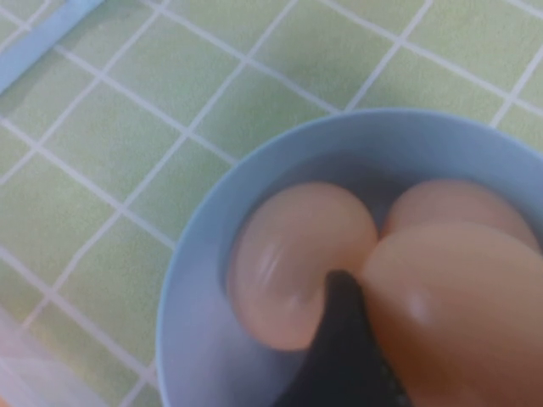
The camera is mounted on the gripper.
please estimate depth for the egg near [458, 322]
In m, please. Answer in JSON.
Answer: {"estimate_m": 0.096}
Could you work out the distance between the egg near [458, 322] and the bowl near [195, 287]? In m, please. Answer in JSON.
Answer: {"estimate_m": 0.083}
I want the one farther from the camera, the surface at [225, 219] or the surface at [456, 103]. Answer in JSON.
Answer: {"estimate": "surface at [456, 103]"}
Distance from the surface at [456, 103] to the surface at [355, 187]? In m, please. Answer in JSON.
Answer: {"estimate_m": 0.064}
Quick check: how far is the surface at [411, 299] from the surface at [225, 219]? In m, please. Answer in JSON.
Answer: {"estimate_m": 0.074}
Tell me the distance between the camera and the bowl near [195, 287]. In m, please. Answer in JSON.
Answer: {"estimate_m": 0.156}
